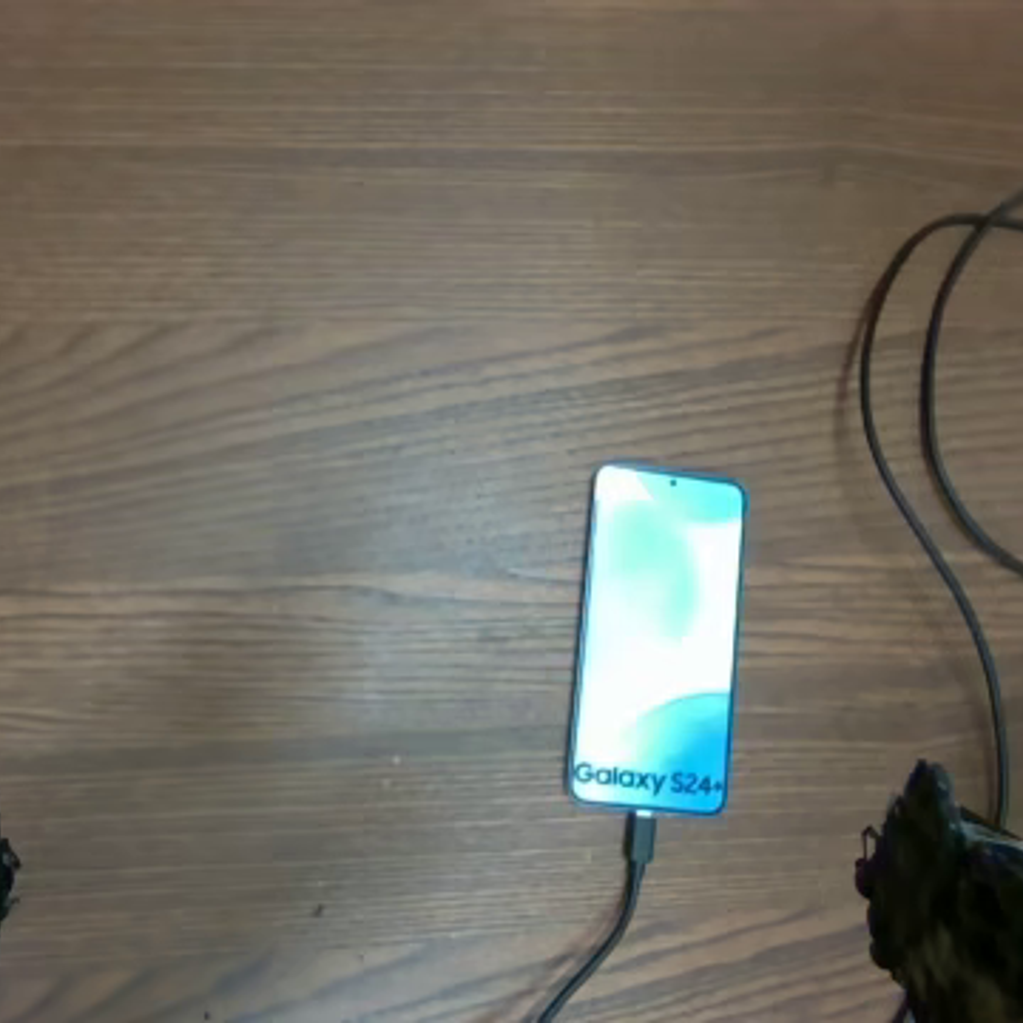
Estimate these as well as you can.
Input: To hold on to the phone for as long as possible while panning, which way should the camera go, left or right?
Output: Right.
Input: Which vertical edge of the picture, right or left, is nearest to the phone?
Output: Right.
